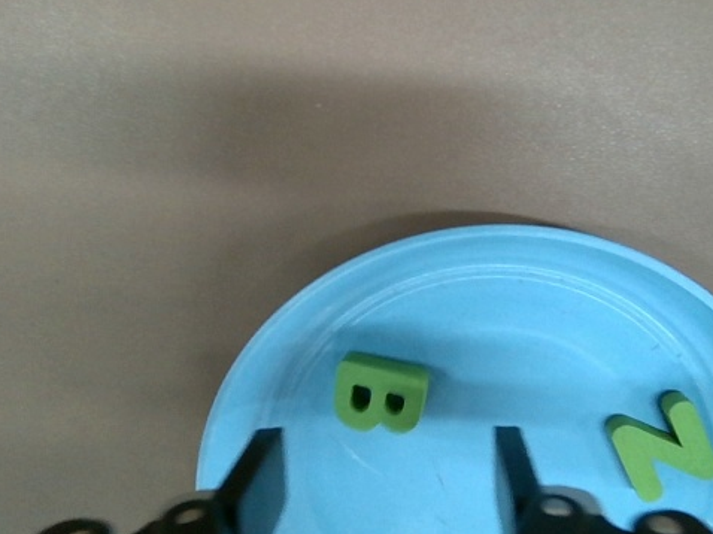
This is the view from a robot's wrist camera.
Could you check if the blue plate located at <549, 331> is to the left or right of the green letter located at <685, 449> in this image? left
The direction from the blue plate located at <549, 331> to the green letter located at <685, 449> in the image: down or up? down
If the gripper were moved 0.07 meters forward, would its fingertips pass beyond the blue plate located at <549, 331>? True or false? true
